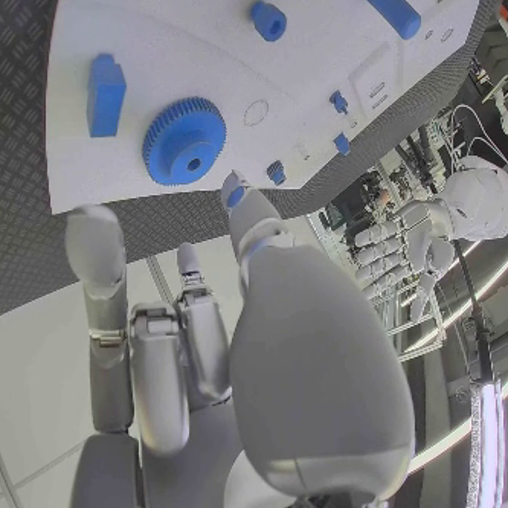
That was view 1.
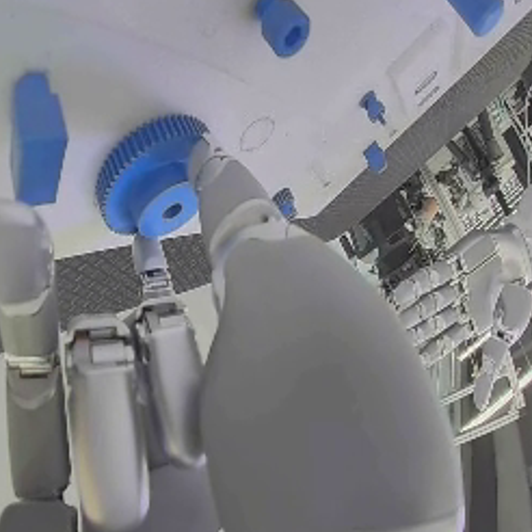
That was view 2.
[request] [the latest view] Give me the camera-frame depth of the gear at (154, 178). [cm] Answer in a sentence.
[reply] From the lens, the gear at (154, 178) is about 11.7 cm away.
